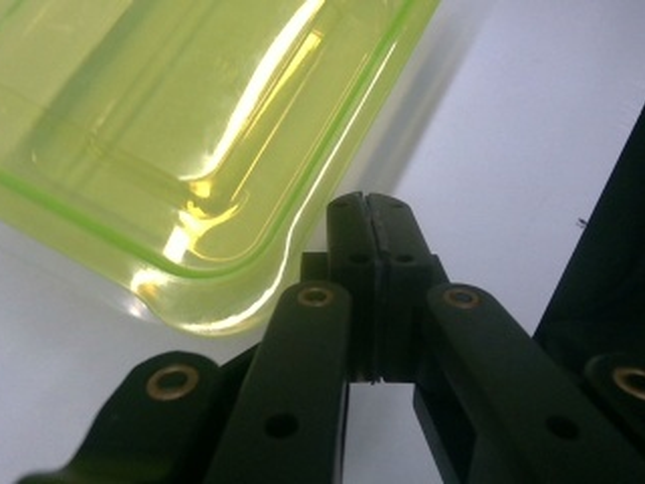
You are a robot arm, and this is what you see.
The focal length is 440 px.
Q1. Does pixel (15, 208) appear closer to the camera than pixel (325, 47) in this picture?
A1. yes

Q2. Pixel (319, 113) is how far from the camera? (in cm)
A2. 15.4 cm

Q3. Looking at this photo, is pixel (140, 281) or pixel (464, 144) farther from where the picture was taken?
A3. pixel (464, 144)

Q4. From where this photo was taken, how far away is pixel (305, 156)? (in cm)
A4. 15.0 cm

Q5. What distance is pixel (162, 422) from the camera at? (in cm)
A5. 5.4 cm

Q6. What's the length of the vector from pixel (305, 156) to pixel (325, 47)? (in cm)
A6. 4.4 cm

